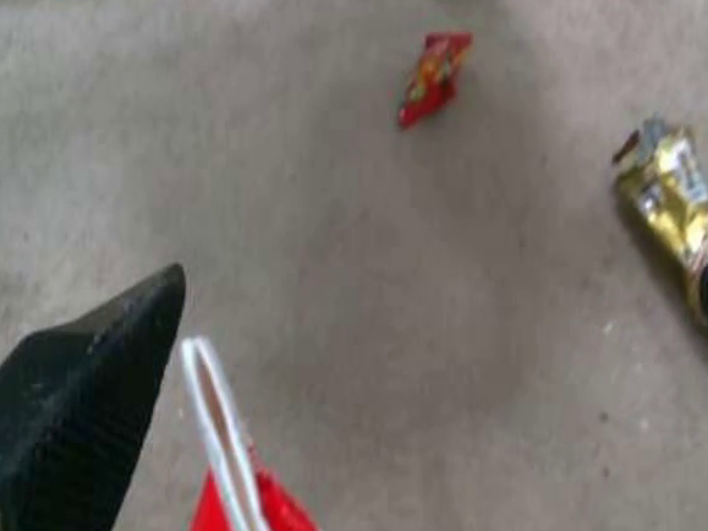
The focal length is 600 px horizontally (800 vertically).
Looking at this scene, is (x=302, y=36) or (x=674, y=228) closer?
(x=674, y=228)

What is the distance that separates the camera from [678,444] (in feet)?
1.171

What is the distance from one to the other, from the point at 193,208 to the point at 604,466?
28.8 centimetres

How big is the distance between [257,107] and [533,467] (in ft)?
0.874

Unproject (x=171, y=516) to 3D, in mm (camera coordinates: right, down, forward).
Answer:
(-97, 101, 324)

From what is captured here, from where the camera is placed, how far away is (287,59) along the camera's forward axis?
0.459 m

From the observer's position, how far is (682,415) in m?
0.366

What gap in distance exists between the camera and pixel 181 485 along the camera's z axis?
1.086ft

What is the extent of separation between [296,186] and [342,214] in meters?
0.036

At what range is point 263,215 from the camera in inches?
15.85

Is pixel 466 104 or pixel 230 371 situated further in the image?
pixel 466 104

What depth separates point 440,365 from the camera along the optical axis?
0.371m

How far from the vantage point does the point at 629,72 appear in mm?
483

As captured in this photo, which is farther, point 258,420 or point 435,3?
point 435,3

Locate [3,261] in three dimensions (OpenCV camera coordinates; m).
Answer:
(-0.213, -0.002, 0.371)

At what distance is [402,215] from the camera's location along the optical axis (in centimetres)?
41.3

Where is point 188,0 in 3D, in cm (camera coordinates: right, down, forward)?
(-13.0, -15.6, 47.2)

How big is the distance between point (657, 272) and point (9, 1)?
496 millimetres

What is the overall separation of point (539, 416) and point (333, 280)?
14.5 centimetres

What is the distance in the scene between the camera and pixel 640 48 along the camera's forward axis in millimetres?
497

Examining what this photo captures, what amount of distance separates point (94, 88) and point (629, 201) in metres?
0.395
